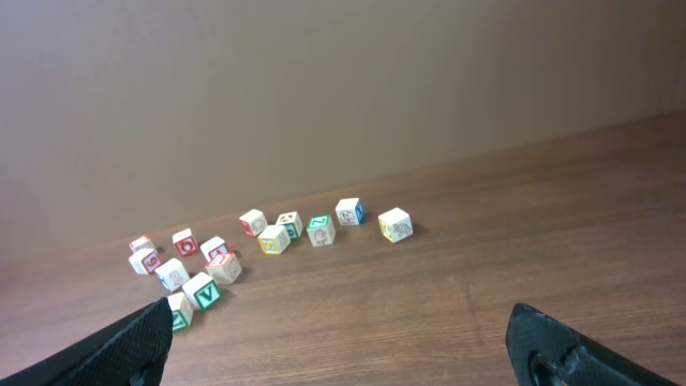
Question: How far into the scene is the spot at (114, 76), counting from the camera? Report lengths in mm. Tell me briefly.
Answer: The depth is 568 millimetres.

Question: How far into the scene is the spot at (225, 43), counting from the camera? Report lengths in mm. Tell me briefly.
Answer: The depth is 541 millimetres.

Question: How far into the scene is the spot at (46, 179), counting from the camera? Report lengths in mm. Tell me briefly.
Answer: The depth is 658 millimetres.

